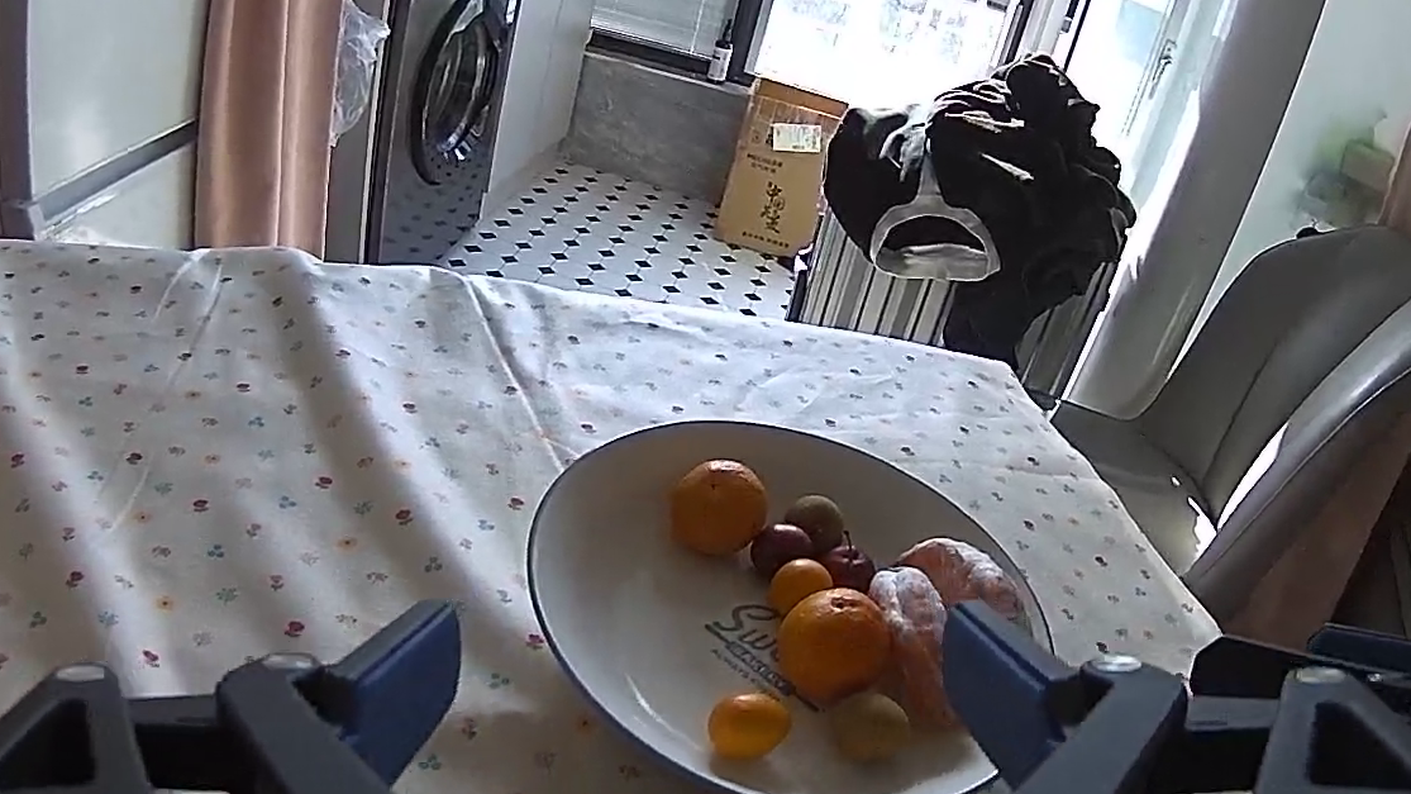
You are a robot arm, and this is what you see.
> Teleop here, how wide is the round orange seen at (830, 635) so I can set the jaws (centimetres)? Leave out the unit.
4.2
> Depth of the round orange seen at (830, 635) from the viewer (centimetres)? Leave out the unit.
33.3
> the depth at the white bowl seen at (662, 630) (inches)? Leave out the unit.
14.0
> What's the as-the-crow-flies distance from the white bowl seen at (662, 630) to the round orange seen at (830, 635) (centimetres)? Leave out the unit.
6.6
